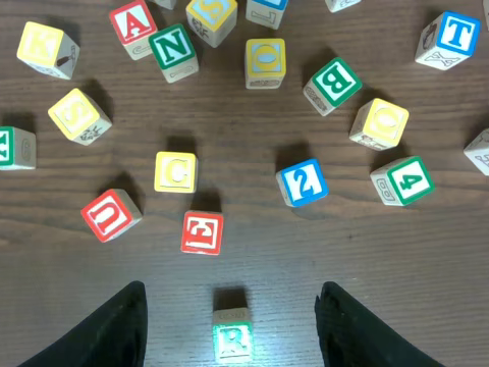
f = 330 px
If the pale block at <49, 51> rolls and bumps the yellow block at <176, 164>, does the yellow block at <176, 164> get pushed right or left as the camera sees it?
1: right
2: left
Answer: 1
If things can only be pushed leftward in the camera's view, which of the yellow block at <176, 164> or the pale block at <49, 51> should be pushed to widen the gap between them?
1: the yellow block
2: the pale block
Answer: 2
